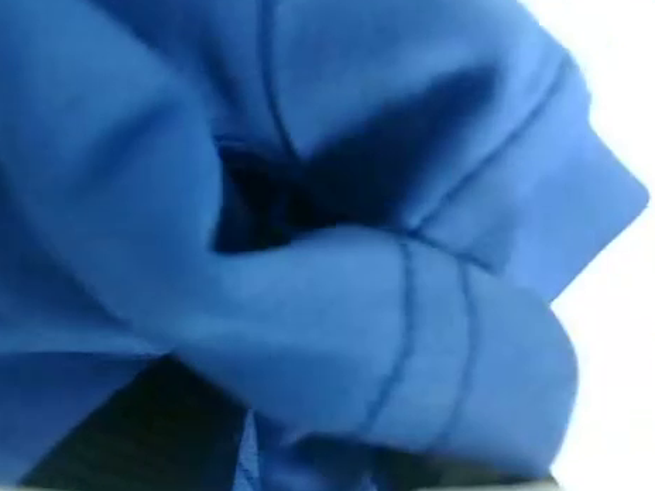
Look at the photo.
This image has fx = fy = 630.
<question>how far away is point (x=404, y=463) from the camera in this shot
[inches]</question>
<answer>approximately 3.5 in</answer>
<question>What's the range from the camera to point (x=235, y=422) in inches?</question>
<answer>approximately 4.0 in</answer>
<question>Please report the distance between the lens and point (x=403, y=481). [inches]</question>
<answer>approximately 3.4 in</answer>
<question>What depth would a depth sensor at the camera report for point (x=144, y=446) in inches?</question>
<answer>approximately 3.6 in</answer>
